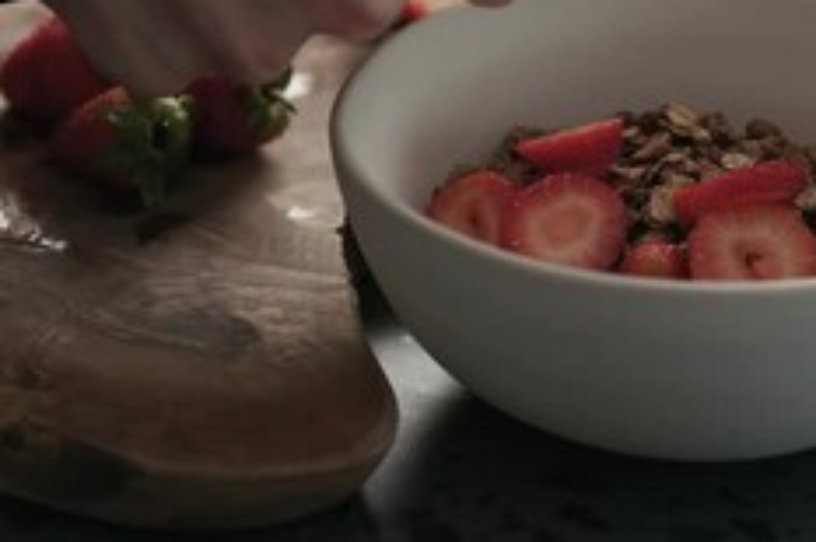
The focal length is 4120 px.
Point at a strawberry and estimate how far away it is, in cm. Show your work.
Position in the image: (124, 145)
Edge pixels: (50, 138), (190, 145)
Size in pixels = √((190 - 50)² + (145 - 138)²) = 140 px
True size ≈ 3.2 cm
Depth = focal length × true size / size in pixels = 4120 × 3.2 / 140 = 94.2 cm
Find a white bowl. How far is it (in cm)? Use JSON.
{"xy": [698, 326], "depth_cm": 80.4}
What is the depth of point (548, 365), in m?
0.822
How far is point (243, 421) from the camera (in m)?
0.845
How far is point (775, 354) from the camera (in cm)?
80.9
